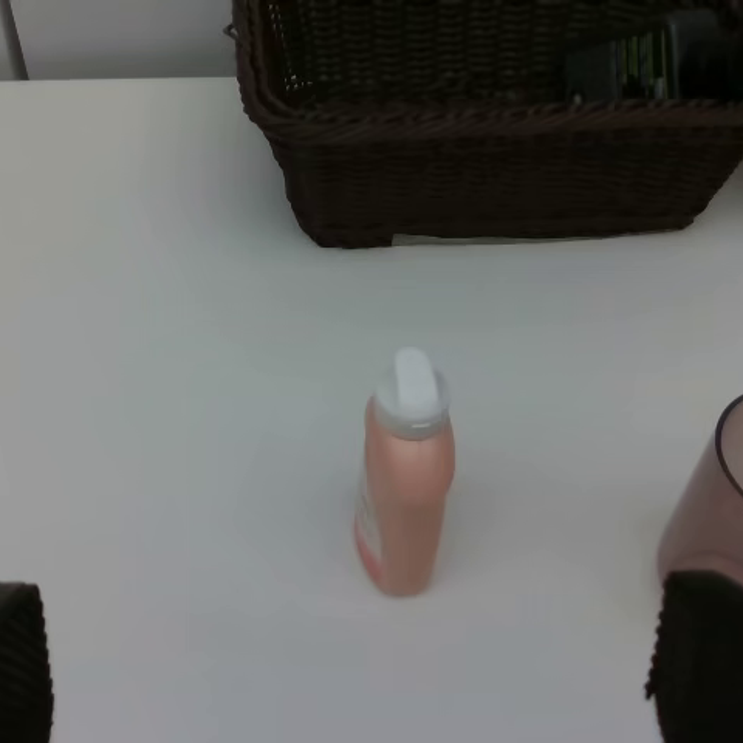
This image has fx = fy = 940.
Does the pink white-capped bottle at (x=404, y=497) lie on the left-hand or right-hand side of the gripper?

Right.

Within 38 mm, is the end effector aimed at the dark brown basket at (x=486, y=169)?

No.

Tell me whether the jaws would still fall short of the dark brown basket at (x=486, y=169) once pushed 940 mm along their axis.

No.

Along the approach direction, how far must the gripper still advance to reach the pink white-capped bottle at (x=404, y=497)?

199 mm.

